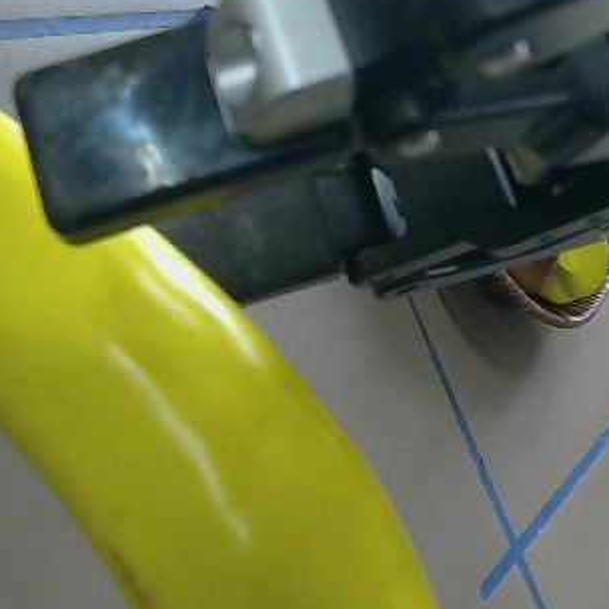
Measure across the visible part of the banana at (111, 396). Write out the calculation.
Actual size ≈ 3.9 cm
Edges: (29, 459), (233, 304)
Size in pixels = sqrt((233 - 29)^2 + (459 - 304)^2) = 256 px
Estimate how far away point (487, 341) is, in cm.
68.5
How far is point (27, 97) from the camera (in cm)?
12.0
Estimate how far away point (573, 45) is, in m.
0.102
